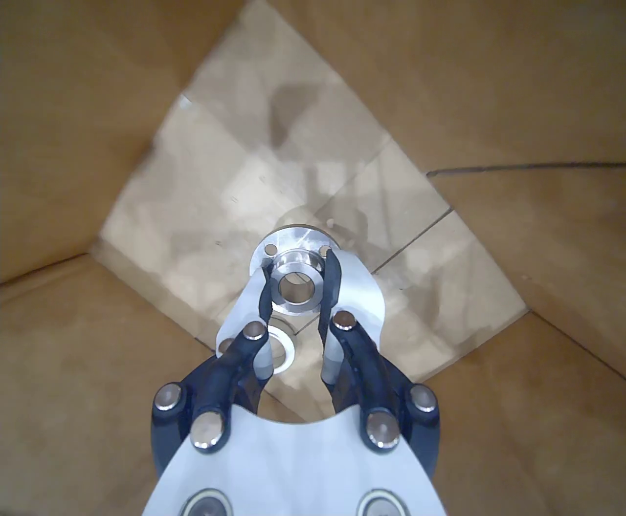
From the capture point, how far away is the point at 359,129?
15.0cm

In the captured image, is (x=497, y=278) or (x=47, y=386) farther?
(x=497, y=278)

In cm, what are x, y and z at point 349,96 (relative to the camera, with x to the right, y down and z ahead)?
(2.7, -10.2, 14.3)

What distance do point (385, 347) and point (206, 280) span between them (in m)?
0.163

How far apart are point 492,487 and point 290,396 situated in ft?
0.538

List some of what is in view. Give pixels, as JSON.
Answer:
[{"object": "metal flanged bushing", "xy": [297, 288]}]

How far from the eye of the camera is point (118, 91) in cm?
11.4

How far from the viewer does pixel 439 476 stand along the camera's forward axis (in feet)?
0.494

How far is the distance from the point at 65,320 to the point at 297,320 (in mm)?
161

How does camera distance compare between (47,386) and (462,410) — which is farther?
(462,410)

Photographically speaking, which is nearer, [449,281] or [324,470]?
[324,470]

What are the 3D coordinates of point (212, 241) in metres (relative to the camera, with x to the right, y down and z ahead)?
(-0.073, -0.013, 0.184)

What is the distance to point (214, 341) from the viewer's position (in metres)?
0.217

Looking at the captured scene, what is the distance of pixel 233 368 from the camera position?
76 millimetres

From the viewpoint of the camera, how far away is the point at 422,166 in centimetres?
14.5

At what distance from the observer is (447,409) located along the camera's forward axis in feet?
0.592

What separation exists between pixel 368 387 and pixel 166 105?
0.633 feet

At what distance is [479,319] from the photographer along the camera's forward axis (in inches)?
7.52
